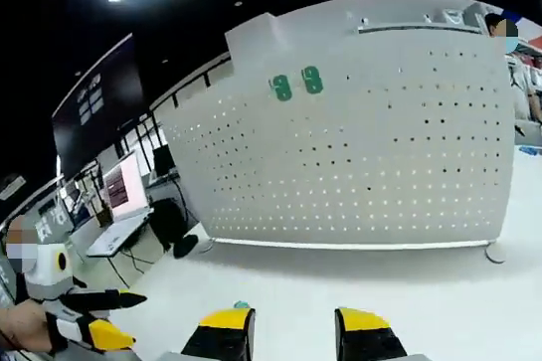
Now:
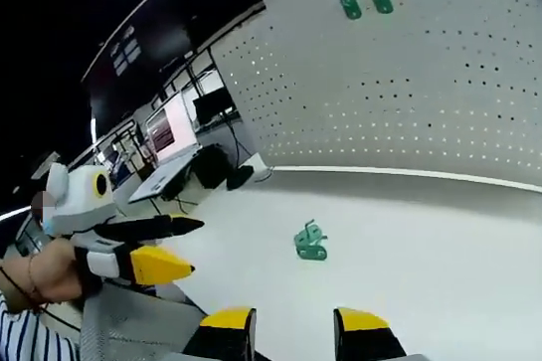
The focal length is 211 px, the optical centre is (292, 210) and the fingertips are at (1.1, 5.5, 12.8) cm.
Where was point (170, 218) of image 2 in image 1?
[118, 293]
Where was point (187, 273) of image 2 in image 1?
[130, 344]
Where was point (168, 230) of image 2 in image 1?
[117, 303]
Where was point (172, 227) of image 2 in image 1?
[120, 300]
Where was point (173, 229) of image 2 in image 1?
[121, 302]
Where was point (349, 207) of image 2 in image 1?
[283, 284]
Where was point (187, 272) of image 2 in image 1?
[130, 343]
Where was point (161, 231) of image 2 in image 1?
[112, 303]
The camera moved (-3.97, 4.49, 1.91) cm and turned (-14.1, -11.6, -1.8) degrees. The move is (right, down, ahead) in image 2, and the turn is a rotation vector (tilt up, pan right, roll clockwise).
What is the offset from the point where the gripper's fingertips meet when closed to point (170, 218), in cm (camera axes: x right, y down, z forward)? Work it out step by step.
In image 1: (118, 293)
Lens distortion: too large to triangulate
Depth ≈ 24.2 cm
Right of the camera ≈ -15.9 cm
Down from the camera ≈ 1.0 cm
Offset = (right, down, depth) − fingertips = (-15.9, 1.0, 24.2) − (1.1, 5.5, 12.8) = (-17.0, -4.5, 11.4) cm
If I closed now, would that point be between the fingertips? no
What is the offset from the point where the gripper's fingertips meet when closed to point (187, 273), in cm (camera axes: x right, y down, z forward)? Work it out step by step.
In image 1: (130, 344)
Lens distortion: too large to triangulate
Depth ≈ 13.6 cm
Right of the camera ≈ -7.7 cm
Down from the camera ≈ 4.7 cm
Offset = (right, down, depth) − fingertips = (-7.7, 4.7, 13.6) − (1.1, 5.5, 12.8) = (-8.8, -0.8, 0.8) cm
If I closed now, would that point be between the fingertips? no
